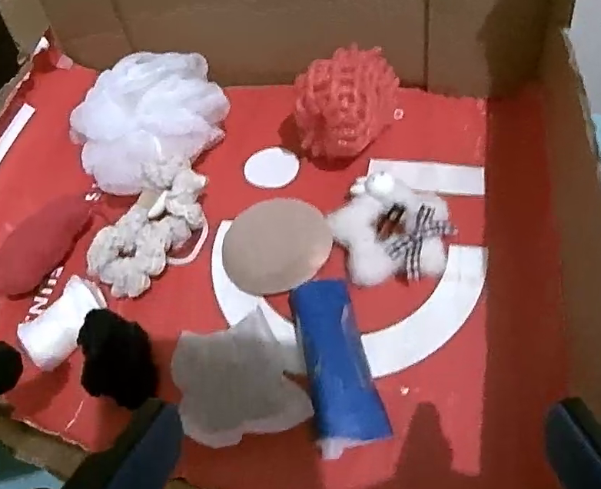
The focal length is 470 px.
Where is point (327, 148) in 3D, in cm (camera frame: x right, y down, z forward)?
(1.4, -5.1, 24.7)

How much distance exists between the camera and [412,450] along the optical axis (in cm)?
16.9

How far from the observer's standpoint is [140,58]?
0.833ft

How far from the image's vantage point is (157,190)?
9.68 inches

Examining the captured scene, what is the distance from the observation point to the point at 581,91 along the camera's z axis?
0.536ft

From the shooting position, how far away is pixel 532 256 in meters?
0.192

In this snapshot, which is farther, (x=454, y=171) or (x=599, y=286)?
(x=454, y=171)

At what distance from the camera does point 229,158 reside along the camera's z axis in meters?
0.281

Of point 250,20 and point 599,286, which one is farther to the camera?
point 250,20

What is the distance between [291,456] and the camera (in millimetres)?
175

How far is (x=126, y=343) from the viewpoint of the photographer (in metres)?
0.190

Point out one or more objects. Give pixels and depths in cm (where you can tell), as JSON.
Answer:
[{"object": "grey-white cloth", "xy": [234, 377], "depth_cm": 19.0}, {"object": "small white plush toy", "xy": [392, 239], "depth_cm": 21.6}, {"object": "cream knitted scrunchie", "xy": [146, 247], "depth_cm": 22.0}, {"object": "white mesh bath puff", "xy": [150, 120]}, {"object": "blue handle", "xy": [342, 354], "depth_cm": 18.3}]

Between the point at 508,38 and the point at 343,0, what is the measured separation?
0.322 feet

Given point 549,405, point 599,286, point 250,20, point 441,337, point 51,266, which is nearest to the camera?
point 599,286

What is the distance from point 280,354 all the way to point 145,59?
0.190 metres

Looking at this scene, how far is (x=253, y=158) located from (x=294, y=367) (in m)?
0.132

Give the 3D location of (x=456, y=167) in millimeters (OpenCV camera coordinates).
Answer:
(86, -44, 251)

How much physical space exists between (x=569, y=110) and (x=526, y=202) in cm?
5.3
